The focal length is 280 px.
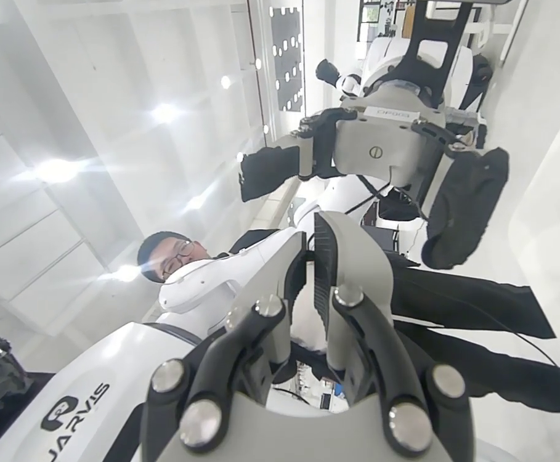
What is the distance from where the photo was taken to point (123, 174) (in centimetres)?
411.3

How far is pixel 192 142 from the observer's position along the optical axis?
4920mm

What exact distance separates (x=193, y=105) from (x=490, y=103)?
4.31 metres

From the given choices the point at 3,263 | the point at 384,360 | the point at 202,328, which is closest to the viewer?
the point at 384,360

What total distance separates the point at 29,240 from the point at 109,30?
2.78 meters

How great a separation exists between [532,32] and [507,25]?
350 mm

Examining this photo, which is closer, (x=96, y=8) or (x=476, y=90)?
(x=476, y=90)

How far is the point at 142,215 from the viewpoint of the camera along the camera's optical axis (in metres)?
4.41

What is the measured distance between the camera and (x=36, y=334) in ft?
11.80

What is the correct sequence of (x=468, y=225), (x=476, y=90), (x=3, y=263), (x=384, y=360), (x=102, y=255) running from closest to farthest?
(x=384, y=360) < (x=468, y=225) < (x=476, y=90) < (x=3, y=263) < (x=102, y=255)

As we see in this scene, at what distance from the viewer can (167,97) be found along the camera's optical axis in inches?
175.26

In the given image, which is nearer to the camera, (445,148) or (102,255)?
(445,148)

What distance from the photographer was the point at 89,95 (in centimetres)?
367.3

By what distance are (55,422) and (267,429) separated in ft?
1.20

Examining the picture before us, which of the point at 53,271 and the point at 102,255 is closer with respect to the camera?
the point at 53,271

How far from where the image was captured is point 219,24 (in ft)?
16.38

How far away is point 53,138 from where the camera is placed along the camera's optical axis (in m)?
3.61

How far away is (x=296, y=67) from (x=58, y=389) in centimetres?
669.0

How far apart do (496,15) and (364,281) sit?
11.324 ft

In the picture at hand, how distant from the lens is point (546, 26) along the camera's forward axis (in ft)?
4.97

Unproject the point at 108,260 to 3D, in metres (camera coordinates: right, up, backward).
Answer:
(-2.456, -0.431, -4.278)

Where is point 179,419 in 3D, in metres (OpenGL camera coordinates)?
(-0.022, -0.042, -0.064)

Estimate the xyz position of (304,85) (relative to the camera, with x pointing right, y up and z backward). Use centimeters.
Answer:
(57.5, 317.7, -590.8)
